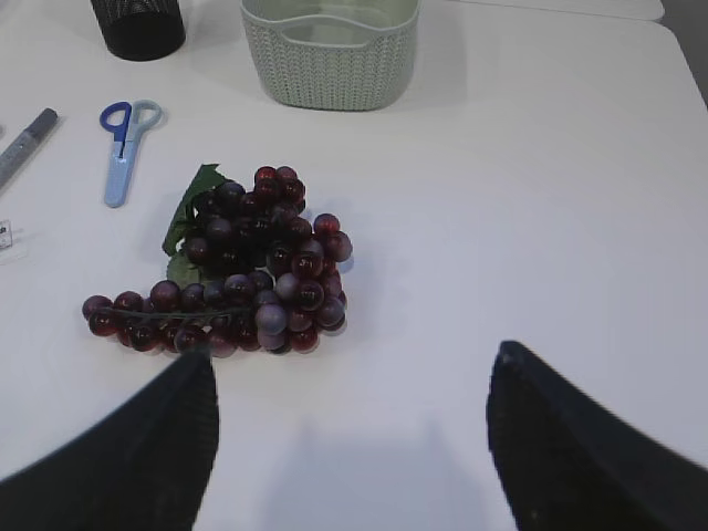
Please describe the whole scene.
Dark red and purple grapes with green leaves lie on a white table, with blue scissors and a grey pen-like object off to the left. A light grey woven-look basket and a black container stand towards the back. Two dark gripper fingers reach in from the bottom corners.
Tell me the distance from the viewpoint to the grape at (238, 272). Report lengths in cm.
~36.5cm
How far off is point (93, 85) from whoever took this picture, in cm?
~52.1cm
In terms of distance to the camera, which is greater: point (686, 291) or point (568, 455)?
Point (686, 291)
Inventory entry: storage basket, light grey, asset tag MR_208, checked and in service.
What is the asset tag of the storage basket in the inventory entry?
The storage basket's asset tag is MR_208.
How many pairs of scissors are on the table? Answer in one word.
One
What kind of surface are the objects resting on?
A plain white tabletop
